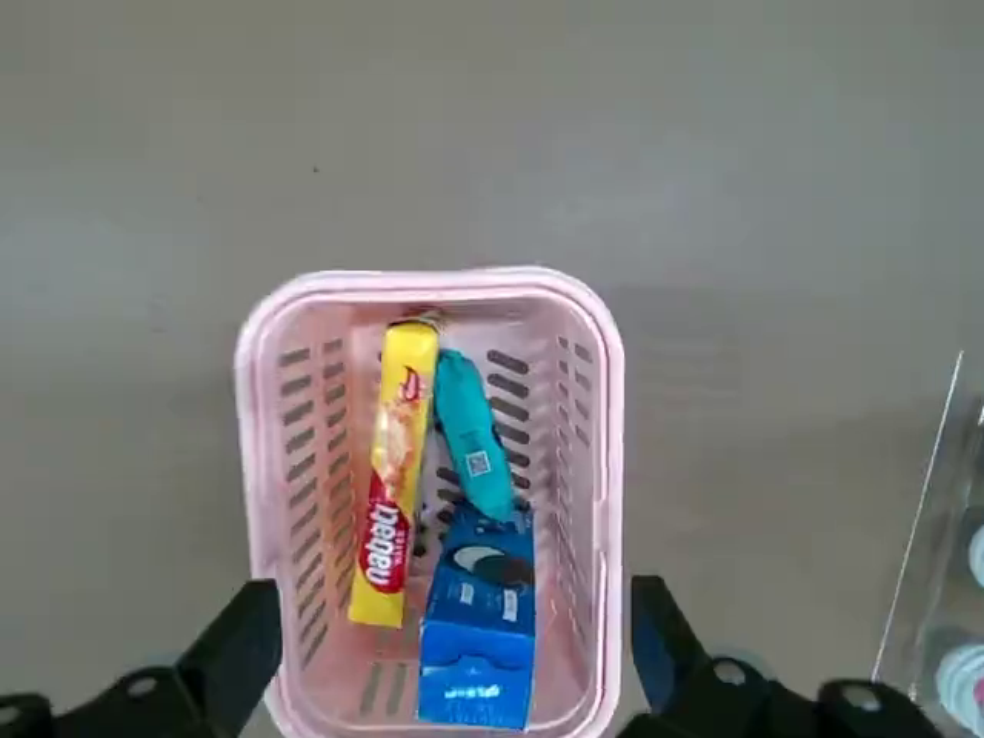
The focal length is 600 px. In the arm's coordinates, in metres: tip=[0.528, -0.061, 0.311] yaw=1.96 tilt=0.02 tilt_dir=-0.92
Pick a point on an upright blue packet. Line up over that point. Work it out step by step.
Upright blue packet: pixel (475, 629)
Where the gripper would land: (490, 404)
Gap right in the picture ~ -0.005 m
Gap up in the picture ~ -0.091 m
Picture right, in the arm's axes = (cos(yaw), sin(yaw)) = (cos(1.96), sin(1.96)) = (-0.379, 0.925)
Picture up, in the arm's axes = (-sin(yaw), cos(yaw)) = (-0.925, -0.379)
Move = gap right * picture right + gap up * picture up = -0.005 * (-0.379, 0.925) + (-0.091) * (-0.925, -0.379) = (0.086, 0.030) m
Target = tip + move = (0.528, -0.061) + (0.086, 0.030) = (0.614, -0.031) m
Distance to move = sqrt(0.086**2 + 0.030**2) = 0.091 m
Lined up to begin with (within 0.02 m)? 0.091 >= 0.02, so no
